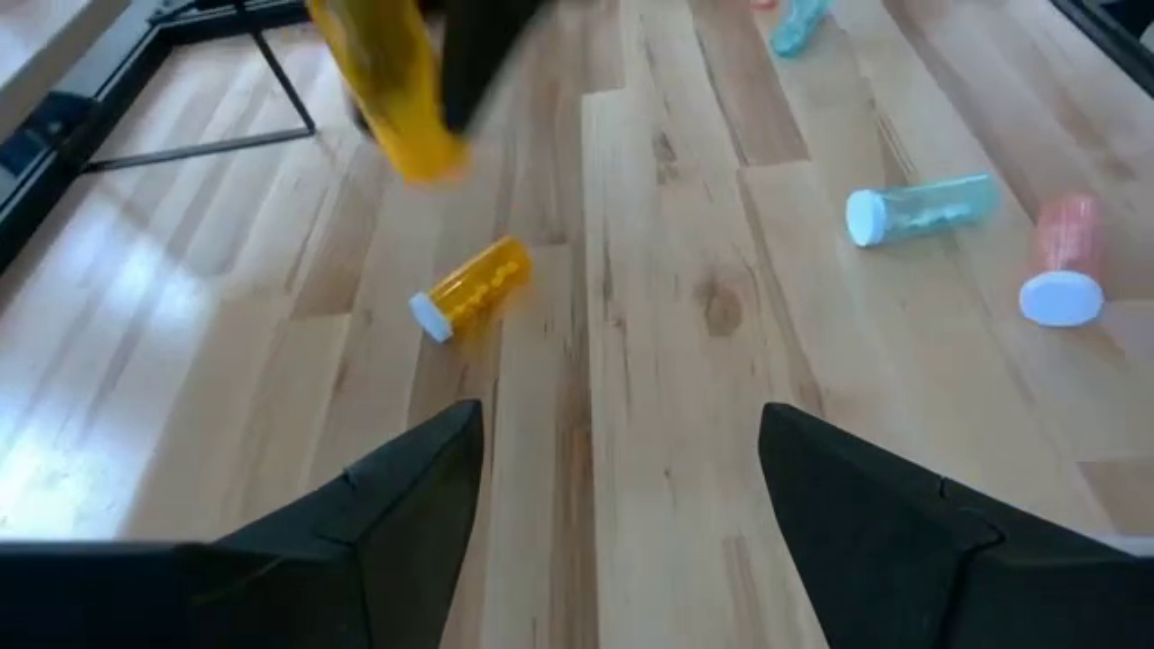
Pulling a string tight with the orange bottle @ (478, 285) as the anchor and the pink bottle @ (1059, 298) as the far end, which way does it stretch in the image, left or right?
right

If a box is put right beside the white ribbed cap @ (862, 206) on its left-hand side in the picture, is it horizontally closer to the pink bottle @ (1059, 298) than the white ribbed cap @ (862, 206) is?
no

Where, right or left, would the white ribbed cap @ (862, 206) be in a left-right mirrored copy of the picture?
left

